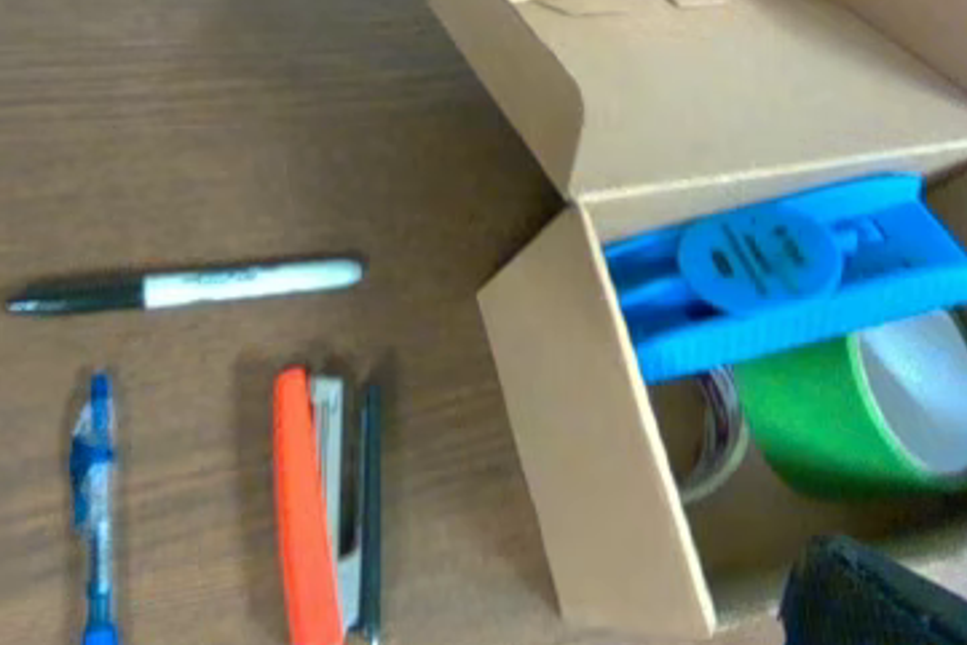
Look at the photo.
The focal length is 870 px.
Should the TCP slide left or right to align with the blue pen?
left

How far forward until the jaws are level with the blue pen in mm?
187

